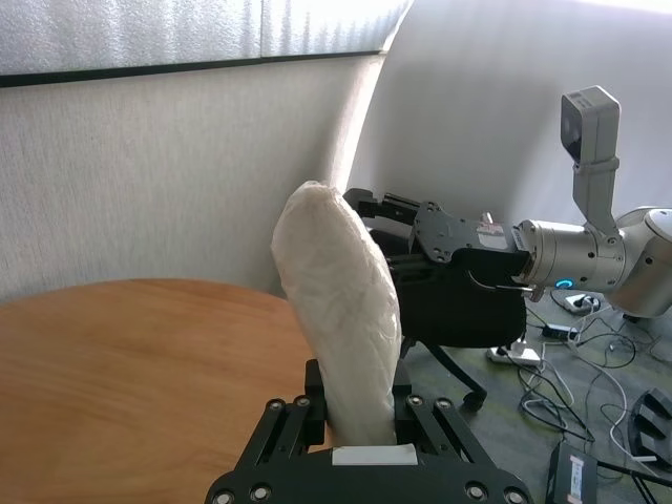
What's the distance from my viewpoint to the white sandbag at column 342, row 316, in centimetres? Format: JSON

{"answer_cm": 14.5}

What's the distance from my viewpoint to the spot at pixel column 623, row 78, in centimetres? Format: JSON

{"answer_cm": 112.0}

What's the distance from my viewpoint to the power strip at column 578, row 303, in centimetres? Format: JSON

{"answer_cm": 192.5}

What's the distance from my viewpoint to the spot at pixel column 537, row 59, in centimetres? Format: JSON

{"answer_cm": 115.7}

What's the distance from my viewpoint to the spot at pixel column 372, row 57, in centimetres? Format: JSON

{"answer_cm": 129.9}

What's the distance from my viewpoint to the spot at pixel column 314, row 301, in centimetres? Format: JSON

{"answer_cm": 14.8}

